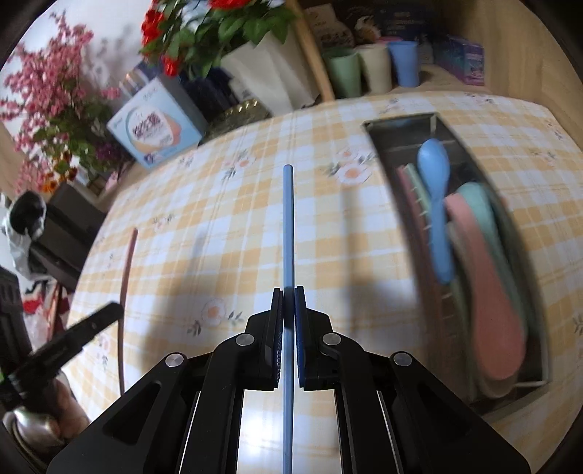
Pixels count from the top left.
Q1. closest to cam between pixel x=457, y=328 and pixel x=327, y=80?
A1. pixel x=457, y=328

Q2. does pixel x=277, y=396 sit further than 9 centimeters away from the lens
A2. yes

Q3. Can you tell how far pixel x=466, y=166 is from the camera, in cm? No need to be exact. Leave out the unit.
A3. 15

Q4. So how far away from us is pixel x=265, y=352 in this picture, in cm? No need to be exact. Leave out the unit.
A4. 7

